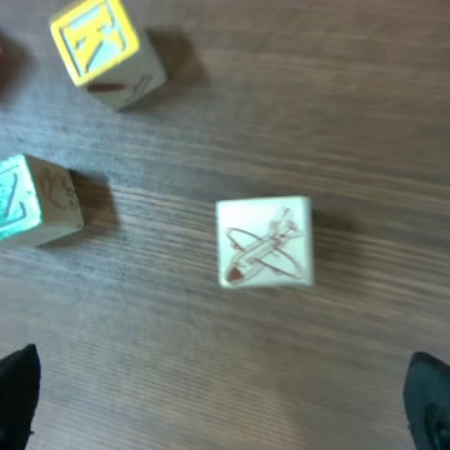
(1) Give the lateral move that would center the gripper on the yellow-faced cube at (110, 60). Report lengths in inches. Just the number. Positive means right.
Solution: -1.7
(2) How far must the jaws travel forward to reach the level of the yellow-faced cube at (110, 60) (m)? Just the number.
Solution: 0.090
